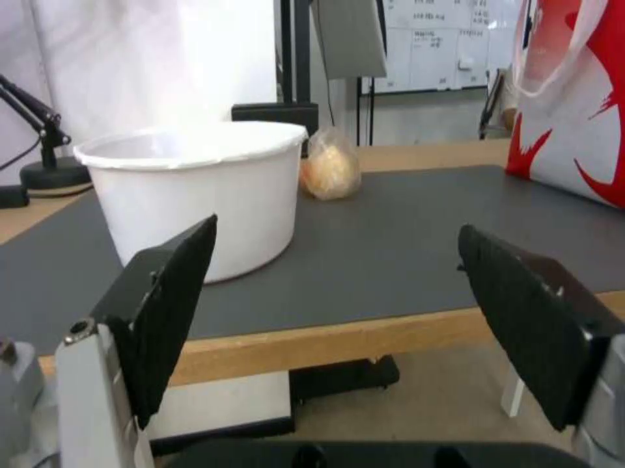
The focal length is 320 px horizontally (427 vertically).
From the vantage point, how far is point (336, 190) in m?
0.49

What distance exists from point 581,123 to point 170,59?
823 mm

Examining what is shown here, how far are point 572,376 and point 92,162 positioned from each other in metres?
0.31

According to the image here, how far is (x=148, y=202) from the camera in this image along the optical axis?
0.869 feet

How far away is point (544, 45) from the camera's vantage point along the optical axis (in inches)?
17.82

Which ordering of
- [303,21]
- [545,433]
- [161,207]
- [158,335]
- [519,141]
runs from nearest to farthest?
1. [158,335]
2. [161,207]
3. [519,141]
4. [303,21]
5. [545,433]

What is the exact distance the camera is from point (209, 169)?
0.26 metres

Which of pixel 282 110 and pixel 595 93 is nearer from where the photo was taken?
pixel 595 93

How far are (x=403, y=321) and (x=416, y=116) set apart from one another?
10.666ft

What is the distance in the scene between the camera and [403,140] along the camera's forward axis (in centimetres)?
324.6

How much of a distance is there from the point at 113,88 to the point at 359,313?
79.4cm

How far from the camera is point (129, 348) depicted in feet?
0.25

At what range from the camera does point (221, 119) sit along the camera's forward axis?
2.714ft

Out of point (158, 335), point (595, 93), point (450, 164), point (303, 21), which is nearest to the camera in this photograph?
point (158, 335)

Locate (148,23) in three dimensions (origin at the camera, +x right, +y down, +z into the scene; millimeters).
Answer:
(-394, -377, 747)

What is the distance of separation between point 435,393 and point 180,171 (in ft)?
4.38

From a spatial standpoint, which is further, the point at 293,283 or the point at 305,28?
the point at 305,28

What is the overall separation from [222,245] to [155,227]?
0.06 m

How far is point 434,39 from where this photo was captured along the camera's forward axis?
2857 millimetres

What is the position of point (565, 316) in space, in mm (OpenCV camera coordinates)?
(62, 15, 77)

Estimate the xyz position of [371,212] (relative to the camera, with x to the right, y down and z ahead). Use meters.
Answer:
(0.083, -0.023, 0.456)

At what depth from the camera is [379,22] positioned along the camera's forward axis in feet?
5.59

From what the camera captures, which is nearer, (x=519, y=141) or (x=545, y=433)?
(x=519, y=141)
